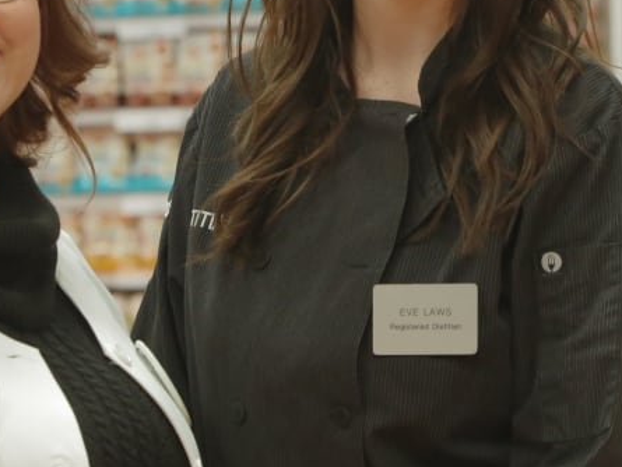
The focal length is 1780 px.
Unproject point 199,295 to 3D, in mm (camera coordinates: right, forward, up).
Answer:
(-141, 2249, -78)

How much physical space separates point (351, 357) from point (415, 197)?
0.70 ft

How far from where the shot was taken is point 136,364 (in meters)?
2.12

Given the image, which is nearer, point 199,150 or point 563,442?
point 563,442

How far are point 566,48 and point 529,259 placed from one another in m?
0.29

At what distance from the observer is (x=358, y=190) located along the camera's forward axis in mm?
2146

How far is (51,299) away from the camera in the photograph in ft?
6.77

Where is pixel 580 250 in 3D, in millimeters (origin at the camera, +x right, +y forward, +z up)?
(305, 2009, -20)

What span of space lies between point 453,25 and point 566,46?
145 millimetres

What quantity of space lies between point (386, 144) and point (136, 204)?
5.36 meters

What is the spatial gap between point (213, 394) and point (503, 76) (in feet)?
1.74

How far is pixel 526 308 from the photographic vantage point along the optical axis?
6.68 ft

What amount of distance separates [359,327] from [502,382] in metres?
0.17

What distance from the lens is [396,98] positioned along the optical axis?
2235 mm

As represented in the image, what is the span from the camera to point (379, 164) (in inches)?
84.7

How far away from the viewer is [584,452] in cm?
198

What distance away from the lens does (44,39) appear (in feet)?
7.18

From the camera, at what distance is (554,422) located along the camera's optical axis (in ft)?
6.53

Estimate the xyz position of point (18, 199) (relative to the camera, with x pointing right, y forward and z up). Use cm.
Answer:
(-35, 213, 4)
